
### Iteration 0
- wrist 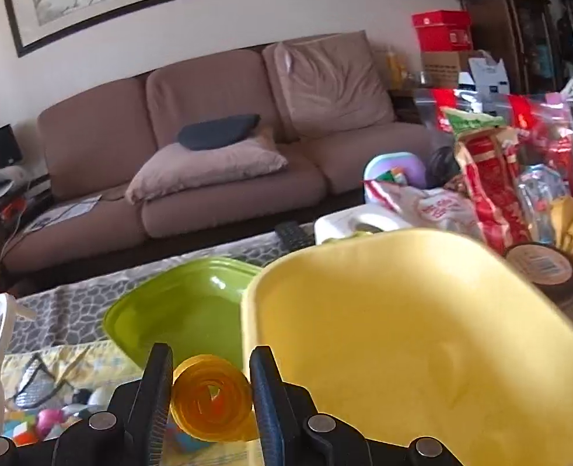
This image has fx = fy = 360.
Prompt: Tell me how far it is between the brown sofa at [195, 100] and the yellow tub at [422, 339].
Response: Around 155.0cm, point to point.

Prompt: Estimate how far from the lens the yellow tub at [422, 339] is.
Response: It's 33.3cm away.


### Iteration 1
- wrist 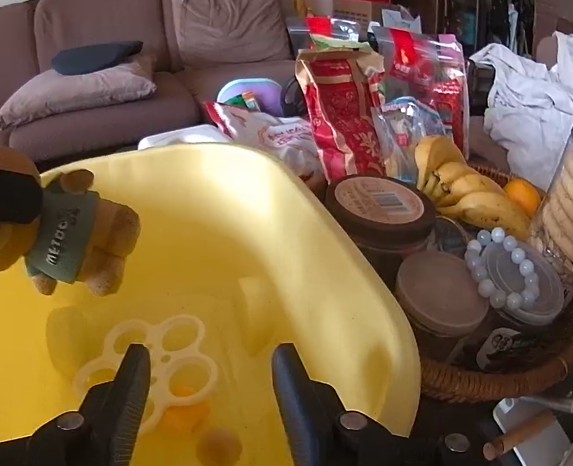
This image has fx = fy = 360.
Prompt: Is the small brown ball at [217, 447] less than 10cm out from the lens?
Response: Nope

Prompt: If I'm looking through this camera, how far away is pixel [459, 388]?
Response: Pixel [459, 388] sits about 19.7cm away.

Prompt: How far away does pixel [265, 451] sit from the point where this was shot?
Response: Roughly 21.3cm.

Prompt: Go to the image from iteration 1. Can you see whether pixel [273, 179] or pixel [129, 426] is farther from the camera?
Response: I'd go with pixel [273, 179].

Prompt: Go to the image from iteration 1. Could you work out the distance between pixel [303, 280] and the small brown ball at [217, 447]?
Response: The distance is about 12.8cm.

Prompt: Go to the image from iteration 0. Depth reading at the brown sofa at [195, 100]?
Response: Depth: 158.5cm.

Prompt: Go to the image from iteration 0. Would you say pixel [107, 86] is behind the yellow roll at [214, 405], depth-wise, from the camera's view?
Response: Yep

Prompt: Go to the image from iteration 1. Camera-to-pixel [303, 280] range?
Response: Its depth is about 21.3cm.

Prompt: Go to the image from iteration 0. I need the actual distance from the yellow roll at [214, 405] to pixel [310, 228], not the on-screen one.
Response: Roughly 62.5cm in a straight line.

